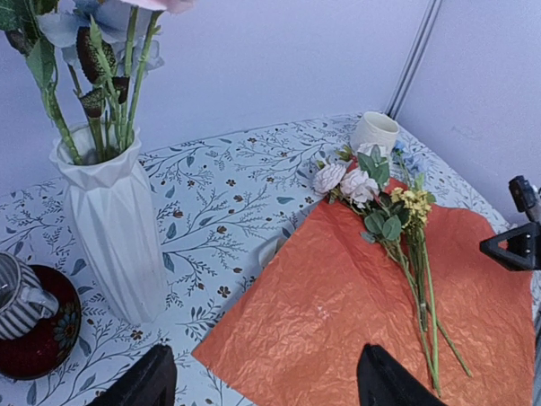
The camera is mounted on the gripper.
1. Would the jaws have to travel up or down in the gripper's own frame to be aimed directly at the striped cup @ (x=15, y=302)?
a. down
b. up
a
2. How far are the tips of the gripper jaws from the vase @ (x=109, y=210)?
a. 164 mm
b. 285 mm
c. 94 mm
a
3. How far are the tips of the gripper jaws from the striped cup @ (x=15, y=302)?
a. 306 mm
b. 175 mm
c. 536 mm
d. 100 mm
a
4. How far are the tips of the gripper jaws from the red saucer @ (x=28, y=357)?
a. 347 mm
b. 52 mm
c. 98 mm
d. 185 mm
a
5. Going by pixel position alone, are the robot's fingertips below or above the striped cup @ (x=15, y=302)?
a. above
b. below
b
